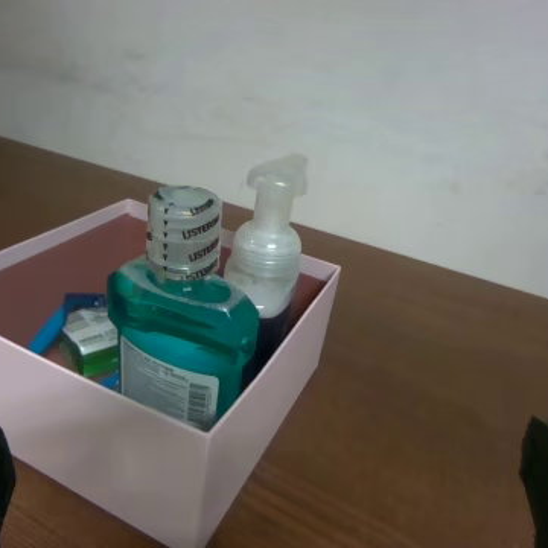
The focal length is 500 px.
Forward gap along the approach axis between gripper tips and the container near column 43, row 402 (millimeters)? Leave out the unit. 127
if the hand moves 70 millimetres straight ahead, does it still fall short of the mouthwash bottle near column 181, row 338 yes
How far to the left or right of where the gripper is pointing is the mouthwash bottle near column 181, row 338 (millimeters)? left: 32
